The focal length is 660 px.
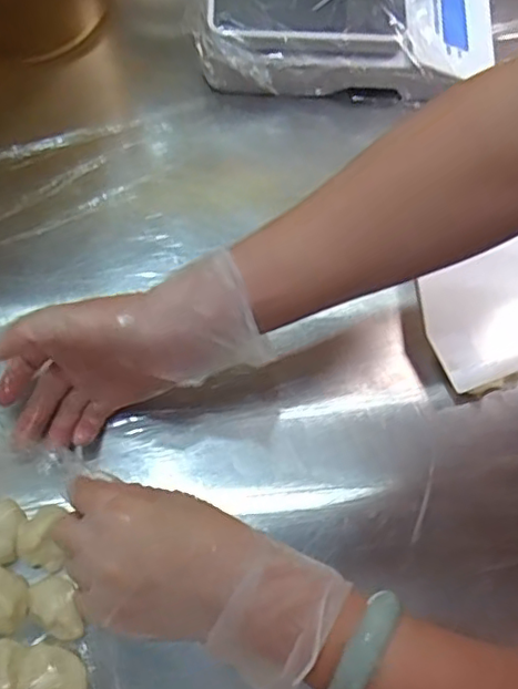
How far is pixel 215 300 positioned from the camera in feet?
1.167

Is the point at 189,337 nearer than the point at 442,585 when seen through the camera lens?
Yes

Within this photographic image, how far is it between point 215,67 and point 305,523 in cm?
33.7

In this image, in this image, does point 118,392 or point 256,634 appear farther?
point 118,392

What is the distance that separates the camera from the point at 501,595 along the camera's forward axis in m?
0.408

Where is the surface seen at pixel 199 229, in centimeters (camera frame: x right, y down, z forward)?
(-4.5, -8.4, 50.0)

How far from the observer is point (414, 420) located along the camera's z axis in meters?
0.452

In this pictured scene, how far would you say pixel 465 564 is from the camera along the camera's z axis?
1.367 ft

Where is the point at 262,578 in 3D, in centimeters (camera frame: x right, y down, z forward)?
(0.2, 11.0, 30.0)

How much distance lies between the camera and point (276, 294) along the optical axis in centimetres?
36.0

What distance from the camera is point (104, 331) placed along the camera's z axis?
0.355 m

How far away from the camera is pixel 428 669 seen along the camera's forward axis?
10.92 inches

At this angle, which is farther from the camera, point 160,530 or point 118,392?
point 118,392

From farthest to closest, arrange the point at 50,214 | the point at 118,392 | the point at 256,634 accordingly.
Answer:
the point at 50,214
the point at 118,392
the point at 256,634

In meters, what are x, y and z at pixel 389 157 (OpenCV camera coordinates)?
(0.066, -0.094, 0.358)

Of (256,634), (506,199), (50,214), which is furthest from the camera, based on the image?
(50,214)

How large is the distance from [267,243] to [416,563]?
0.733ft

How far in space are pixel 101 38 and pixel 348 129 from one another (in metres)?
0.215

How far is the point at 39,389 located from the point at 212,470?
0.122m

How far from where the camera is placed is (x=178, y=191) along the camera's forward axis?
20.09 inches

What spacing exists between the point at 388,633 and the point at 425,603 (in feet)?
0.438

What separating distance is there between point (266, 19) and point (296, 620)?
41.9cm

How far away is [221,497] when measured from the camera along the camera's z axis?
0.414 m
